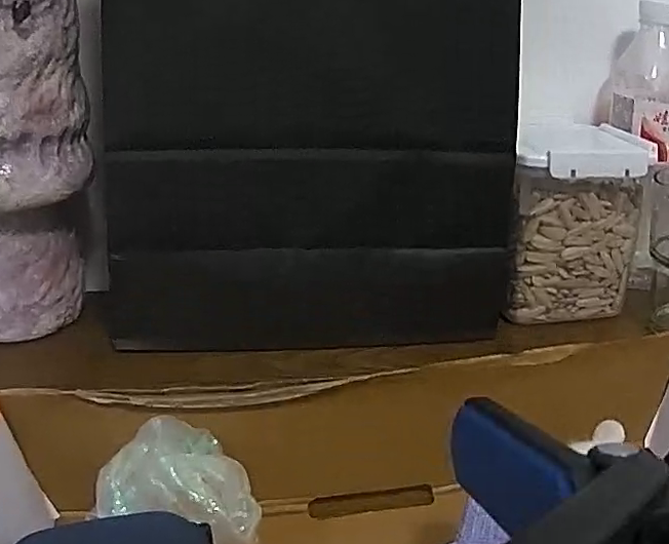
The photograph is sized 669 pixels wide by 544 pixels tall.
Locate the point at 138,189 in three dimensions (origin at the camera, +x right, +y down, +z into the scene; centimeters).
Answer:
(-11.6, -4.9, 44.2)

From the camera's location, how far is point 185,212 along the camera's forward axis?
1.483 feet

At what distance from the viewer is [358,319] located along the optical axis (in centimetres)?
48.8

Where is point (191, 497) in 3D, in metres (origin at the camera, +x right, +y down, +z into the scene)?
(-0.049, 0.081, 0.264)

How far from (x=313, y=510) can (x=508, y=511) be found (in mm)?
223

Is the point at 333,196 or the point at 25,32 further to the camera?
the point at 333,196

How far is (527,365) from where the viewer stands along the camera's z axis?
1.093 ft

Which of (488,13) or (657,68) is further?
(657,68)

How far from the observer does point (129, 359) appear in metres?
0.465

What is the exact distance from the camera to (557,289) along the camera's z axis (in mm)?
516

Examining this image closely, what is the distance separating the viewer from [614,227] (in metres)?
0.503

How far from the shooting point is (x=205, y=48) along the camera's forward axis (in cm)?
42.3

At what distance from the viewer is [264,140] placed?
44.6 cm

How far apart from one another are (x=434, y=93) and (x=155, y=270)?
0.654 ft

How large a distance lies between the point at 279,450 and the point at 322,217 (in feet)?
0.598

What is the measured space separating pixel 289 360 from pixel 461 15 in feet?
0.767

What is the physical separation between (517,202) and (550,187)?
0.024m

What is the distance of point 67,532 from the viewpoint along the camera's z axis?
0.745ft

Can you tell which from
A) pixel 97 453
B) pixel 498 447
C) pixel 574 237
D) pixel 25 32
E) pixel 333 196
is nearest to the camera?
pixel 498 447

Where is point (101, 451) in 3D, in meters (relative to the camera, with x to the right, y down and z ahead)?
(-0.094, 0.075, 0.299)

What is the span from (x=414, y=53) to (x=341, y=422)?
8.96 inches

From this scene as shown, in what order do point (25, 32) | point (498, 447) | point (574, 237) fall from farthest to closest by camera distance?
point (574, 237) → point (25, 32) → point (498, 447)

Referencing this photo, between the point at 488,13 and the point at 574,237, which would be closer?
the point at 488,13
